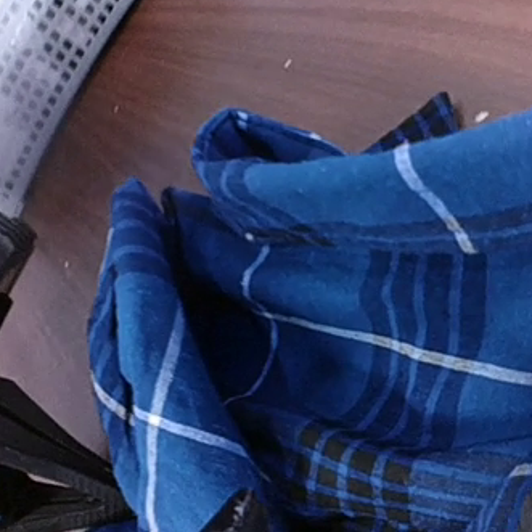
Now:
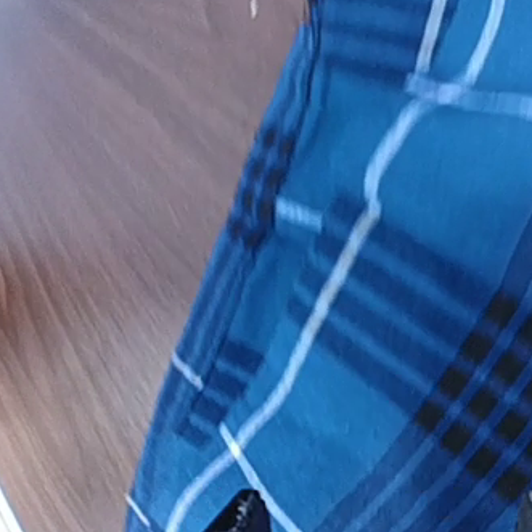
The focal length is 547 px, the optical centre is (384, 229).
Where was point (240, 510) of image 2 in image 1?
on the gripper
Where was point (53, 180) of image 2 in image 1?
out of view
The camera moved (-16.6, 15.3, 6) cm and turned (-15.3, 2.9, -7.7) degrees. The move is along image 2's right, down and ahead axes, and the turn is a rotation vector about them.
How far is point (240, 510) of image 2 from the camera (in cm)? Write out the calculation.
In image 1: it moves with the camera, so can't triangulate
Estimated depth ≈ 8.2 cm
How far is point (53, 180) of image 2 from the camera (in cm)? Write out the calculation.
In image 1: out of view, so can't triangulate
Estimated depth ≈ 24.0 cm
